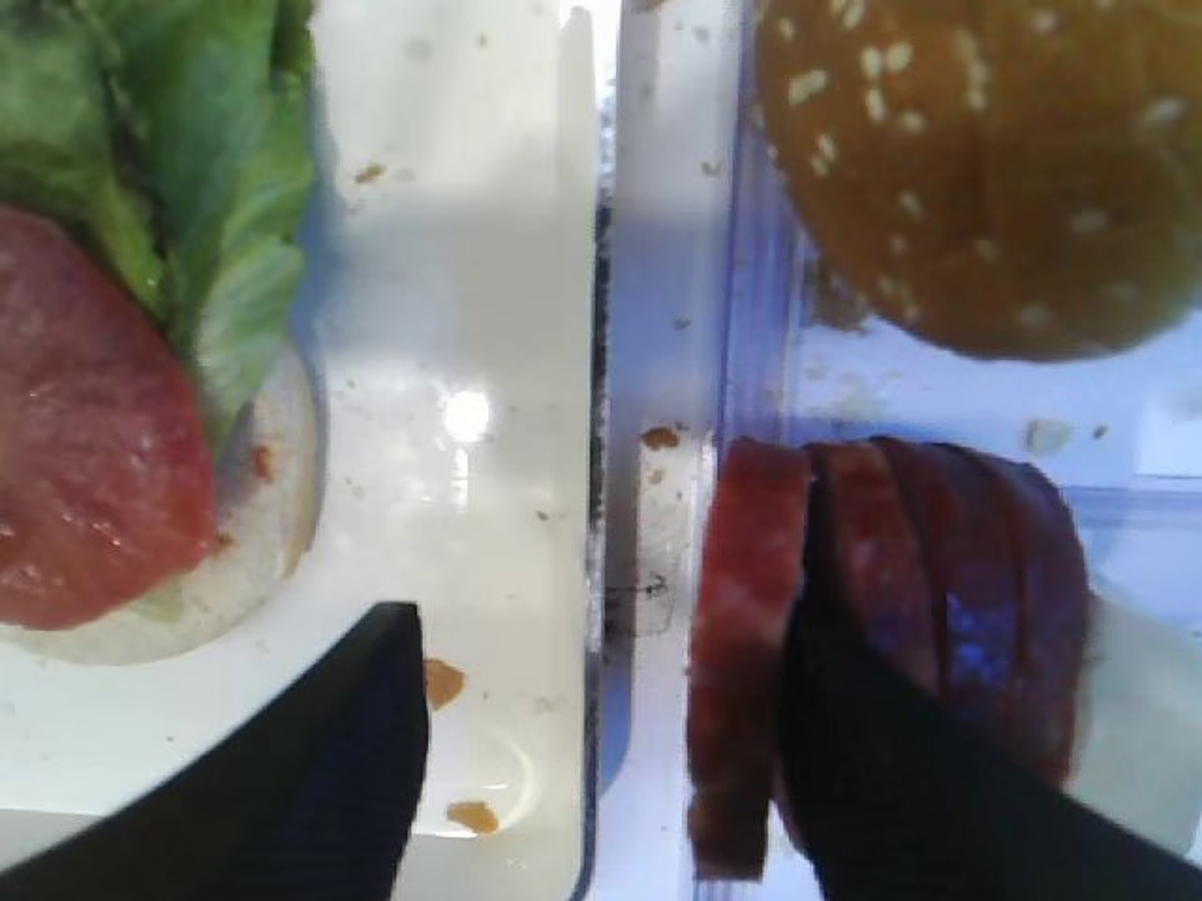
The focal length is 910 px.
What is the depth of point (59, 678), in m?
0.19
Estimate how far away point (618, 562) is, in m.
0.18
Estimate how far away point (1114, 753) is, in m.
0.13
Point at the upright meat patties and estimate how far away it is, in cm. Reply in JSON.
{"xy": [750, 641], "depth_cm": 11.2}
